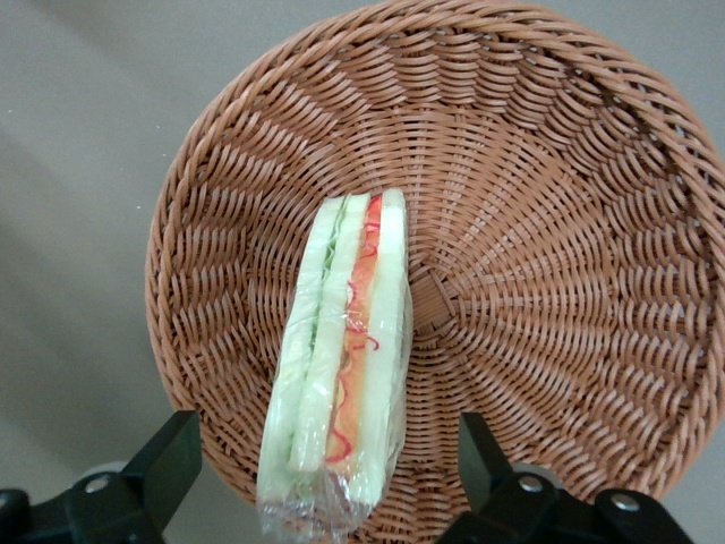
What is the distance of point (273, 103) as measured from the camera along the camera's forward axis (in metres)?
0.216

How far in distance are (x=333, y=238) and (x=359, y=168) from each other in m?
0.055

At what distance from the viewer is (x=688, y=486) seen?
10.54 inches

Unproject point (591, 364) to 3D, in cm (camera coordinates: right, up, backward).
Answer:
(12.8, -4.9, -24.8)

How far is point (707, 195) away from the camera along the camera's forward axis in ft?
0.617

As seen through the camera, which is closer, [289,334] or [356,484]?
[356,484]

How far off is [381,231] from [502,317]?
3.66 inches

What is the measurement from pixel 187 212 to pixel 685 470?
0.907ft

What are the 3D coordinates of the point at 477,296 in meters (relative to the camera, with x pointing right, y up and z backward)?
(0.064, -0.011, -0.252)

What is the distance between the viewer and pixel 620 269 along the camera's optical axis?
0.792 ft

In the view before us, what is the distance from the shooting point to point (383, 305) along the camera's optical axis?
0.192 m

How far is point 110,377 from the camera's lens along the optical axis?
312mm

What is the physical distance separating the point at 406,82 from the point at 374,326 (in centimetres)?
12.8

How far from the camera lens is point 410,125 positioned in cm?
24.0

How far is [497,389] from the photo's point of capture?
0.850 ft

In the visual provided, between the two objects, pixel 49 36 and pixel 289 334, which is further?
pixel 49 36

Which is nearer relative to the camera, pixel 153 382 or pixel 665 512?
pixel 665 512

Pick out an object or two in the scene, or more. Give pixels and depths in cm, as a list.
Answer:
- basket [568,226]: 23.8 cm
- sandwich [335,368]: 17.8 cm
